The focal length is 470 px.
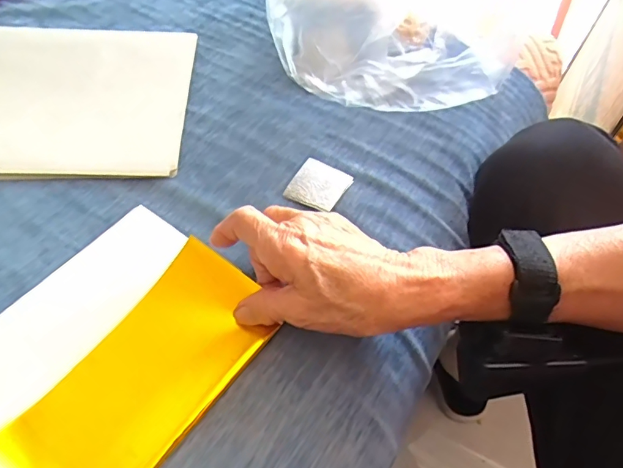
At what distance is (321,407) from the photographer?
0.972ft

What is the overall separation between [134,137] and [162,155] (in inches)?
1.51

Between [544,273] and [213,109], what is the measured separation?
0.315 meters

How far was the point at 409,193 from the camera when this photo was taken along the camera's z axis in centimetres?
38.5

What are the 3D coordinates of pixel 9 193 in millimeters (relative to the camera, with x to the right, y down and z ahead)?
(-242, -33, 379)

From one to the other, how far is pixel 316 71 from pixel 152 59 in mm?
177

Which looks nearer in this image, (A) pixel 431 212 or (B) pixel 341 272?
(B) pixel 341 272

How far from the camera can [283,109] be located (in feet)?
1.460

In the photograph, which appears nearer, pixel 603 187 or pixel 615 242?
pixel 615 242

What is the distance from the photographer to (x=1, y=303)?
32.5 centimetres

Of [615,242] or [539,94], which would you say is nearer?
[615,242]

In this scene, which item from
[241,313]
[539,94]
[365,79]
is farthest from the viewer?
[539,94]

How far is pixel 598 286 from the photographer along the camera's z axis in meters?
0.271

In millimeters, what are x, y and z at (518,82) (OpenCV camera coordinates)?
(213, -157, 489)

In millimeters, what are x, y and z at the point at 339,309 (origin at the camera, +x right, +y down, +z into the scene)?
(16, 43, 271)

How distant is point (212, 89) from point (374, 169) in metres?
0.183

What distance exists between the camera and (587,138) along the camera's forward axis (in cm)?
35.2

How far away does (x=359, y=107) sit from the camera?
43.5 centimetres

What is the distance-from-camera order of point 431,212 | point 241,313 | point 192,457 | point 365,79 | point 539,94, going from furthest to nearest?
point 539,94 → point 365,79 → point 431,212 → point 241,313 → point 192,457

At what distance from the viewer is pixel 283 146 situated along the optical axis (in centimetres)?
41.5

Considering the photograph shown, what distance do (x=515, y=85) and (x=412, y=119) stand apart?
13.6cm

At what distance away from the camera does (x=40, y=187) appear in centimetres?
38.5

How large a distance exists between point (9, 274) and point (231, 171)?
18.0 cm
